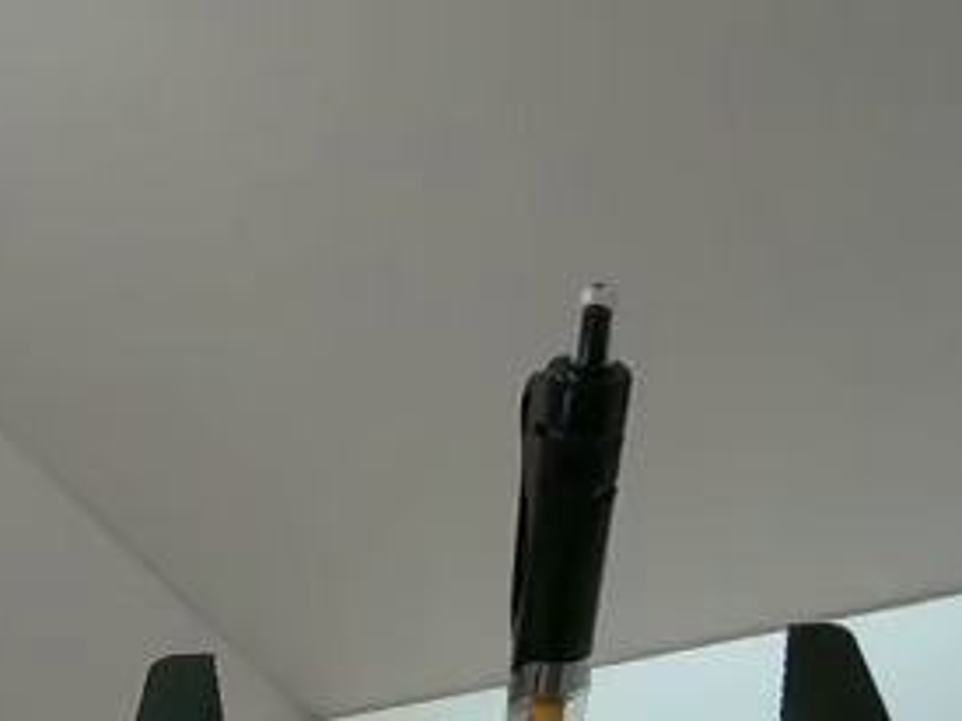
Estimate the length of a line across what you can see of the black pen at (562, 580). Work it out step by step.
Physical size ≈ 1.2 cm
Edges: (516, 574), (599, 585)
Apparent size = √((599 - 516)² + (585 - 574)²) = 84 px
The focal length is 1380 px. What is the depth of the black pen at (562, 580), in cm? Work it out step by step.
Distance from the camera = focal length × physical size / apparent size = 1380 × 1.2 / 84 = 19.7 cm
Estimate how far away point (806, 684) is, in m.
0.16
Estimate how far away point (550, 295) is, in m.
0.56
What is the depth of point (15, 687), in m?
0.81
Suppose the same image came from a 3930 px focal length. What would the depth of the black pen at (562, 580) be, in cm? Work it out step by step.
Distance from the camera = focal length × physical size / apparent size = 3930 × 1.2 / 84 = 56.1 cm
